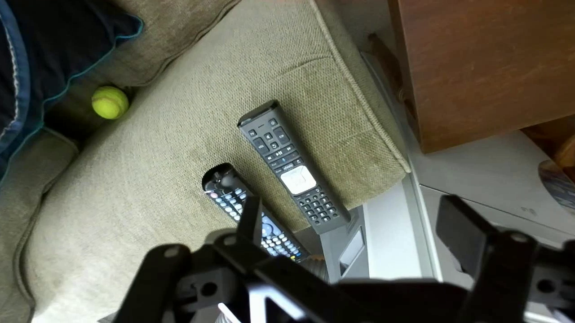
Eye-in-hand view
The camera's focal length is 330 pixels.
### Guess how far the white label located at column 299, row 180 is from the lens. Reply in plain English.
Seen from the camera, the white label located at column 299, row 180 lies at a depth of 0.389 m.

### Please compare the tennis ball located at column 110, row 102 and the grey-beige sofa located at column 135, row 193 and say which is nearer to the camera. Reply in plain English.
The nearer to the camera, of the tennis ball located at column 110, row 102 and the grey-beige sofa located at column 135, row 193, is the grey-beige sofa.

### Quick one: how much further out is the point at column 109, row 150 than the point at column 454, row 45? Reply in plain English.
Subtracting the depth of the point at column 454, row 45 from that of the point at column 109, row 150 gives 0.083 m.

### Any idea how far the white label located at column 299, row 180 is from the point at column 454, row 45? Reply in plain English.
Between the white label located at column 299, row 180 and the point at column 454, row 45, the distance is 0.281 m.

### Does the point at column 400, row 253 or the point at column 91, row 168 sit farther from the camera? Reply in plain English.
Comparing the point at column 400, row 253 with the point at column 91, row 168, the object at greater depth is the point at column 91, row 168.

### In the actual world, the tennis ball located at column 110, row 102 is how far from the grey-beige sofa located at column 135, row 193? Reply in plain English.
From the tennis ball located at column 110, row 102 to the grey-beige sofa located at column 135, row 193 it is 0.248 m.

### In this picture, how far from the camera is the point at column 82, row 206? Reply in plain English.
The distance between the lens and the point at column 82, row 206 is 0.527 m.

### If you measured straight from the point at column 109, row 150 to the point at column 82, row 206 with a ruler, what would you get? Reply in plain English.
The 3D distance between the point at column 109, row 150 and the point at column 82, row 206 comes to 0.099 m.

